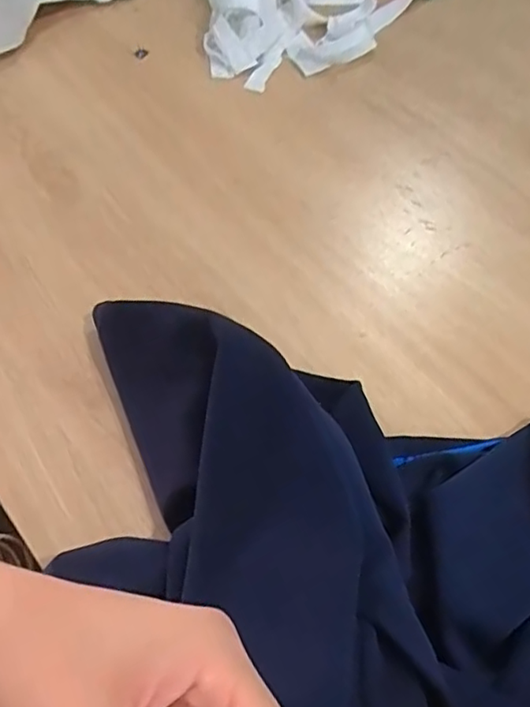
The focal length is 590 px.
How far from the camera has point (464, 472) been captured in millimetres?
349

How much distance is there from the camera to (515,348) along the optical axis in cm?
42.0

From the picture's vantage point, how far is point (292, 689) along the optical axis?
0.256m

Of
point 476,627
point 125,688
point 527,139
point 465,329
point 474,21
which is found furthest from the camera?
point 474,21

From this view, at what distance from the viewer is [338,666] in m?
0.264

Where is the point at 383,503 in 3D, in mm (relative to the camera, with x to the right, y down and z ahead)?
(67, 85, 338)

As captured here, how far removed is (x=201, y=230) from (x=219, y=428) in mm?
189

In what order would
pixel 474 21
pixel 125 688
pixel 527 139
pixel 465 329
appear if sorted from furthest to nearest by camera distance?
pixel 474 21, pixel 527 139, pixel 465 329, pixel 125 688

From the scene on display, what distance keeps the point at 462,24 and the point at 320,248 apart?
0.339 meters

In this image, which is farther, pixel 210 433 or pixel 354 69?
pixel 354 69

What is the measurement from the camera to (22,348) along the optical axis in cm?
42.1

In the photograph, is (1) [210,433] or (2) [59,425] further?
(2) [59,425]

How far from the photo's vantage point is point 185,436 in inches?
13.86

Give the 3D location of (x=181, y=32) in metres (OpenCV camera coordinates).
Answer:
(-0.085, -0.329, 0.603)

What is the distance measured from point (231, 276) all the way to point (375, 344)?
119 mm

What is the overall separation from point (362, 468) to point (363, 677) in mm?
113

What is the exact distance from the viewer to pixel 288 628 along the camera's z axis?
27.0 cm

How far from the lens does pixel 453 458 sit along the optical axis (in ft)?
1.198

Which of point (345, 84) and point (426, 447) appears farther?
point (345, 84)

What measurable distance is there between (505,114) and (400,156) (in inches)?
4.89

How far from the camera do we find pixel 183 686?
6.75 inches

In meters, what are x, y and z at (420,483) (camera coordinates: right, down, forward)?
(0.093, 0.078, 0.358)

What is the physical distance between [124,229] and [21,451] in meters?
0.186
